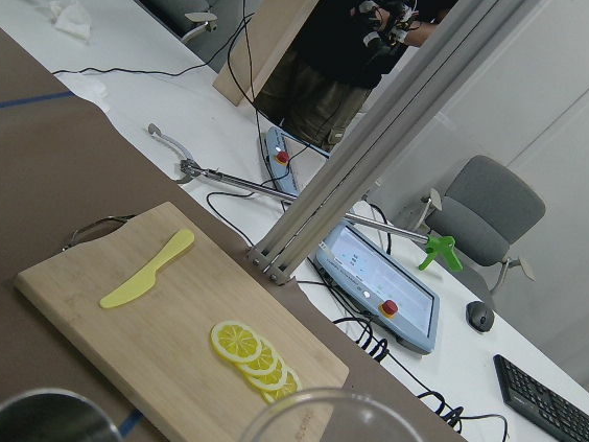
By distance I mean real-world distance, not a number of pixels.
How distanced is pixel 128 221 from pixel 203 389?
0.731 ft

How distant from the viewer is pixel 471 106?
7.595ft

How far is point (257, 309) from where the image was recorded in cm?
60.2

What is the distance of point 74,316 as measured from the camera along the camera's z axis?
0.449 meters

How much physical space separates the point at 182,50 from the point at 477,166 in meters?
1.479

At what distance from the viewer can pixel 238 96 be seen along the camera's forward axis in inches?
50.57

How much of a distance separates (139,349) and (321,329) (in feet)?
0.914

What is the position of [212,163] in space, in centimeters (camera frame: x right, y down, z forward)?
(-17.4, -12.2, 102.1)

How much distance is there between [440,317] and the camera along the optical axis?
3.729 feet

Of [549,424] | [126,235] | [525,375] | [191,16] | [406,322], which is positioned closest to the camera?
[126,235]

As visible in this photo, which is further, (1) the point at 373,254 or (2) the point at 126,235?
(1) the point at 373,254

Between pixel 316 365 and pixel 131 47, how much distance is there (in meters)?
0.945

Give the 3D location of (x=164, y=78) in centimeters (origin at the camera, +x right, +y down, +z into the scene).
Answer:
(-31.7, -34.6, 116.8)

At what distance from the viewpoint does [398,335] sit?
3.104 feet

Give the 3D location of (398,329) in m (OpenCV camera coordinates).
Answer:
(0.200, 0.209, 0.936)

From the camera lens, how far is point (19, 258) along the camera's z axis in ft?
1.568

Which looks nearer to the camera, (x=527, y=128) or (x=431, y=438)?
(x=431, y=438)

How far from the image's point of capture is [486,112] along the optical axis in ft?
7.561

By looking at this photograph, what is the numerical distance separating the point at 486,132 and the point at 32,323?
7.504 feet

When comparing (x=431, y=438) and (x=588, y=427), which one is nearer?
(x=431, y=438)

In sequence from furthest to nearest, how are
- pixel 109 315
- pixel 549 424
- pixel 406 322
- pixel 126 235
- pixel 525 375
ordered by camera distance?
1. pixel 525 375
2. pixel 549 424
3. pixel 406 322
4. pixel 126 235
5. pixel 109 315

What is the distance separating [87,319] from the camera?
1.492ft

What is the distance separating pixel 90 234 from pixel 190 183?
0.385 meters
